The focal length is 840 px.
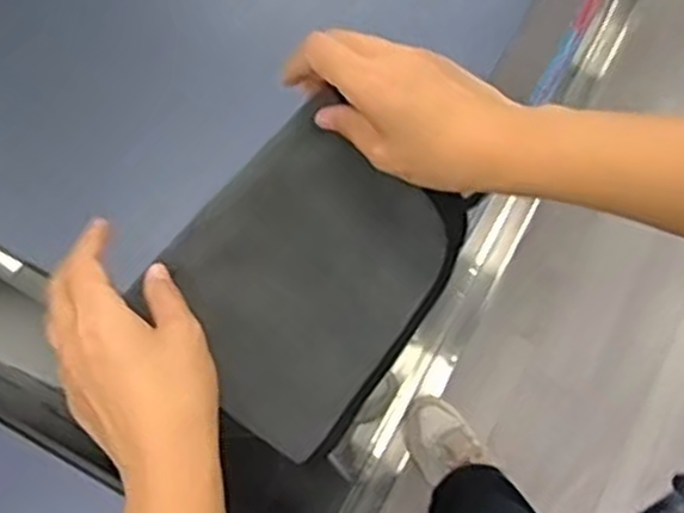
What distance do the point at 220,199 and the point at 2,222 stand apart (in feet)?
1.99

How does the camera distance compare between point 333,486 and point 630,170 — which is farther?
point 333,486

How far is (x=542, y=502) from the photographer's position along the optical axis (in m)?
1.44

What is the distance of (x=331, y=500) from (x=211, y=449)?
3.266 feet

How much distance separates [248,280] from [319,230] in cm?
5.1

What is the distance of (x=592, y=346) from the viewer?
1.41m

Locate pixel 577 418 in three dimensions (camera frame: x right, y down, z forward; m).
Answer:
(0.408, 0.281, 1.435)

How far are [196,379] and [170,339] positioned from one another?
0.081ft

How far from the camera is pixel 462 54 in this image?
1.46m

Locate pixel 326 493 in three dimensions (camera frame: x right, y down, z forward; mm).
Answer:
(-25, 378, 1336)

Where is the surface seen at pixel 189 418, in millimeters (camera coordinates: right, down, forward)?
(-70, 74, 385)

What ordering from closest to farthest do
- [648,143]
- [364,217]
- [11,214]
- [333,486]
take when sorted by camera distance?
1. [648,143]
2. [364,217]
3. [11,214]
4. [333,486]

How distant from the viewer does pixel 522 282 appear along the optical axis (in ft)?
4.64

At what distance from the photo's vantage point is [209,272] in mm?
480

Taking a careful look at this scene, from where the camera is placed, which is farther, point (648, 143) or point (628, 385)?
point (628, 385)

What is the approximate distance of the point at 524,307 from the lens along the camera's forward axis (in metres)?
1.42

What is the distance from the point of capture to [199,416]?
1.275 ft

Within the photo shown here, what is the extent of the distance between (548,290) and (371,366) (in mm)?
959

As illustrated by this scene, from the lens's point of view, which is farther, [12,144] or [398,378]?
[398,378]

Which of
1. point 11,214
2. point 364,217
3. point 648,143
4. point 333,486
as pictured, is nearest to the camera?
point 648,143

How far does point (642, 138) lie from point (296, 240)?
20.7 cm

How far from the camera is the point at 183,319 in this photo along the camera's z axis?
421 mm

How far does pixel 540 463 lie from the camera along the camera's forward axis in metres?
1.45
